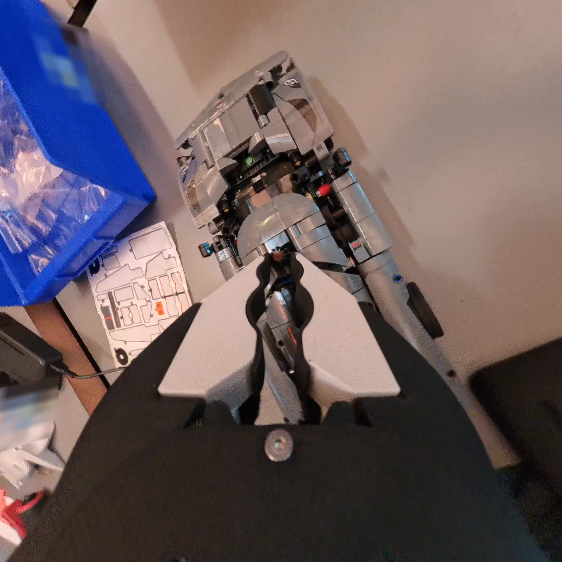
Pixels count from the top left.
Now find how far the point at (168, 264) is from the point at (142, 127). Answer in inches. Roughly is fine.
6 in

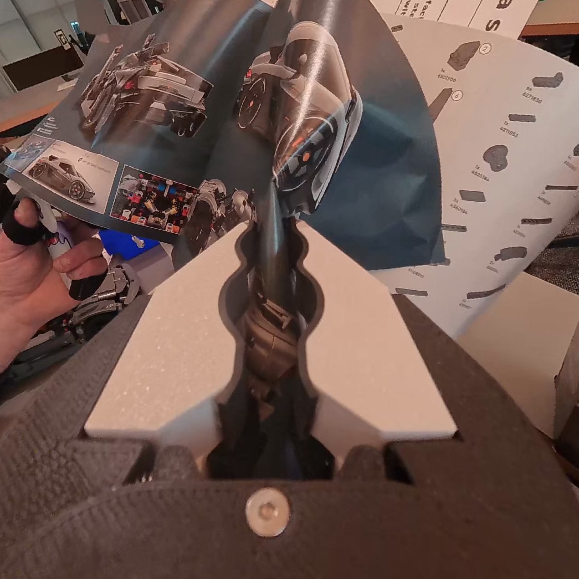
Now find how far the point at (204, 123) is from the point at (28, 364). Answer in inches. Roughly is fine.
17 in

